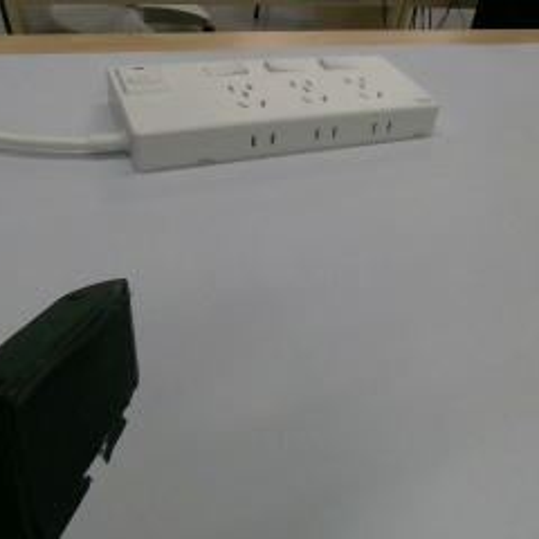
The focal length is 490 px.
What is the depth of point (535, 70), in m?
0.497
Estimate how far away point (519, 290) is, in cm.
25.4
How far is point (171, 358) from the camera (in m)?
0.195
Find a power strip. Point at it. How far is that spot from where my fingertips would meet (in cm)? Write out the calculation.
Where the fingertips would meet: at (338, 302), depth ≈ 11.4 cm
Power strip: at (270, 108), depth ≈ 30.4 cm
Forward = object depth − fingertip depth = 30.4 − 11.4 = 19.0 cm
Right of the fingertips ≈ -2.6 cm
Down from the fingertips ≈ -10.8 cm
Distance = √(forward² + right² + down²) = √(19.0² + (-2.6)² + (-10.8)²) = 22.0 cm
